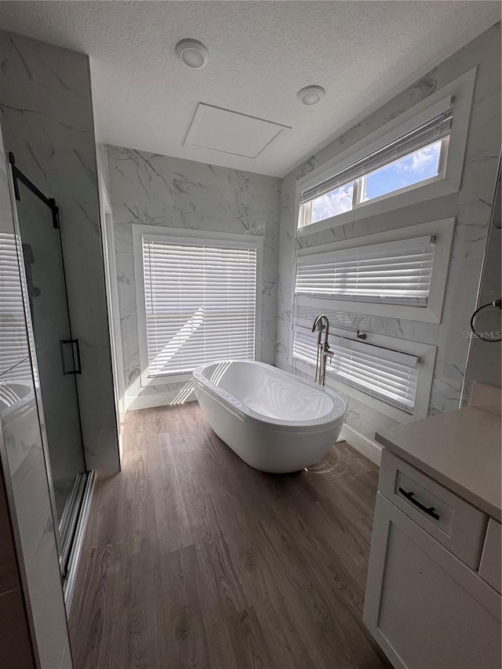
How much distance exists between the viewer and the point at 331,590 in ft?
4.31

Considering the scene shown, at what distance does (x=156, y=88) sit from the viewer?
6.15ft

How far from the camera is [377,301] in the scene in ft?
6.97

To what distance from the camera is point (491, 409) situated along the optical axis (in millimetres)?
1146

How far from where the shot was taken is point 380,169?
2107 millimetres

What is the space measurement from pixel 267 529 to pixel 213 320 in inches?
90.0

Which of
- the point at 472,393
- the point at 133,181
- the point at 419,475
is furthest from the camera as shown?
the point at 133,181

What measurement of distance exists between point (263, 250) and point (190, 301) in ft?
3.68

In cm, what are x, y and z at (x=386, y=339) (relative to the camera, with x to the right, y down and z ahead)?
(104, 4, 208)

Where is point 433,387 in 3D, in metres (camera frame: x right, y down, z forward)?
(1.20, 0.35, 1.77)

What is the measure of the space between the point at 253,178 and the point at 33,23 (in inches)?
84.8

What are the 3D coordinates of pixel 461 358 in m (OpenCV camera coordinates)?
(1.27, 0.14, 1.62)

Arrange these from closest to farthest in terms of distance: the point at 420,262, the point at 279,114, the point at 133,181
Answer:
1. the point at 420,262
2. the point at 279,114
3. the point at 133,181

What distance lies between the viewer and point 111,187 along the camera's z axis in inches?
107

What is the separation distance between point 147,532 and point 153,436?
1.07m

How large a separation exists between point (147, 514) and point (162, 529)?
0.53ft

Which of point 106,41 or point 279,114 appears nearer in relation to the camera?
point 106,41

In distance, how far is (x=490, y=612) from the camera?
672 millimetres

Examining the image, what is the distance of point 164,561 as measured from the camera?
1.43 m

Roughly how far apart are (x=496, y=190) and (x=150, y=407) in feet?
11.1

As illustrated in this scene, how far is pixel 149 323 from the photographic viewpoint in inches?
121

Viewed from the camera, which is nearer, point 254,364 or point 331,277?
point 331,277

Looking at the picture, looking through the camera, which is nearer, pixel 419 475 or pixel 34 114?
pixel 419 475
